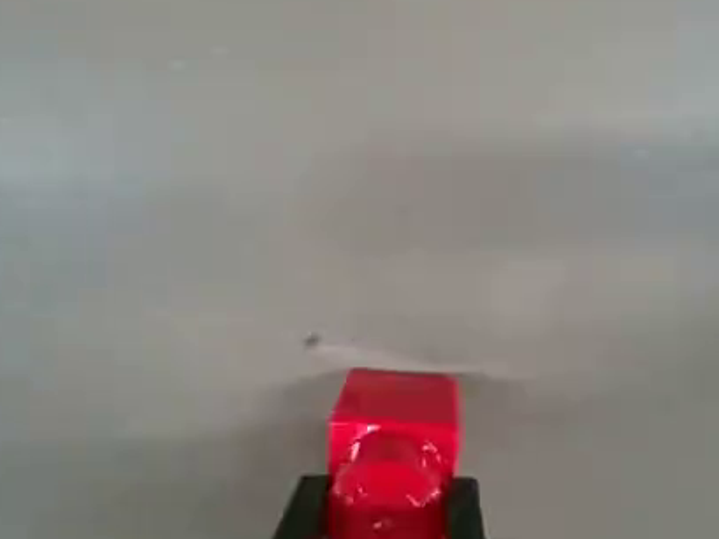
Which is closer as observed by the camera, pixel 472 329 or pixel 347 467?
pixel 347 467

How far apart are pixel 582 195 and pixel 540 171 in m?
0.01

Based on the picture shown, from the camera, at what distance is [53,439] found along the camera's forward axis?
7.97 inches

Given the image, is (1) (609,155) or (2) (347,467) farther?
(1) (609,155)

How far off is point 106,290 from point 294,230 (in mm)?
55

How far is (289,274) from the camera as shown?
19.7cm

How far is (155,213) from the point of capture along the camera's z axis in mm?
196

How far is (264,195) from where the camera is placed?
195mm

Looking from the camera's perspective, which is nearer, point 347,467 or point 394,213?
point 347,467

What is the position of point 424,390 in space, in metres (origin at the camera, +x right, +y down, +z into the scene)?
(0.018, 0.033, 0.185)

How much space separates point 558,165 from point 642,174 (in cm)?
2.5

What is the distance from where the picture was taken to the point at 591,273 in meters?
0.20

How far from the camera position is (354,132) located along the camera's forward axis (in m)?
0.19

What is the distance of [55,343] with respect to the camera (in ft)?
0.66

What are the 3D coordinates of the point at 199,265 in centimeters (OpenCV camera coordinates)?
(-4.5, -0.1, 19.7)

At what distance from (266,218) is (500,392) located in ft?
0.28

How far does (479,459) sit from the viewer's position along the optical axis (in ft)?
0.66

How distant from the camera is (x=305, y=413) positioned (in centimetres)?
20.1

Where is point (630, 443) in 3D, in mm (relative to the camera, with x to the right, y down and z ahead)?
(83, 53, 200)

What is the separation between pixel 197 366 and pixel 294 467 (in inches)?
1.62

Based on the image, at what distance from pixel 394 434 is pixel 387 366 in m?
0.04
